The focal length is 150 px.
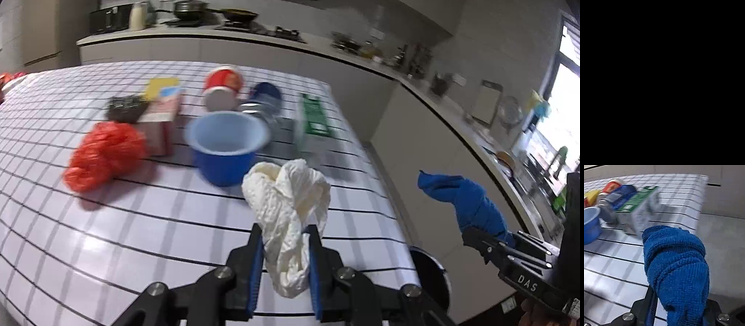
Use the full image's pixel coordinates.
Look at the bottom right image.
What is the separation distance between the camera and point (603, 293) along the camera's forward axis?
0.205m

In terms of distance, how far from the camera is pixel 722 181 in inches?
58.00

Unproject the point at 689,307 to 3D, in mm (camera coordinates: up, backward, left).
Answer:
(-35, -79, -14)

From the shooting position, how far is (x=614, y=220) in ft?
1.060

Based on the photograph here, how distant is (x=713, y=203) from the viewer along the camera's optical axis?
170.9cm

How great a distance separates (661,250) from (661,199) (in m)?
0.328

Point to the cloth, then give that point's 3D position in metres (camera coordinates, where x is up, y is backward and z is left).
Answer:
(677, 274), at (-0.017, -0.088, -0.008)

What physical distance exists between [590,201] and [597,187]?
21.5 centimetres

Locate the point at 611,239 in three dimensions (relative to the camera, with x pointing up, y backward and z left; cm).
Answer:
(1.4, -29.9, 11.1)

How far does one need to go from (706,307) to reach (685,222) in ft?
0.810

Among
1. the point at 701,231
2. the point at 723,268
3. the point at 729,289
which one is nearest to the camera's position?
the point at 729,289

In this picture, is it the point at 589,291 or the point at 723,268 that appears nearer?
the point at 589,291

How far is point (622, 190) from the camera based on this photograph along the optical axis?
1.114ft

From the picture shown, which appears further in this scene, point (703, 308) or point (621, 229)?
point (621, 229)

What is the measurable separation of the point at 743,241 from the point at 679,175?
46.83 inches

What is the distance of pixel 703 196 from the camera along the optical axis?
0.433m

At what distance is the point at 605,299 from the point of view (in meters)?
0.198

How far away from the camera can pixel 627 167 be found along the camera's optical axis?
5.562 feet
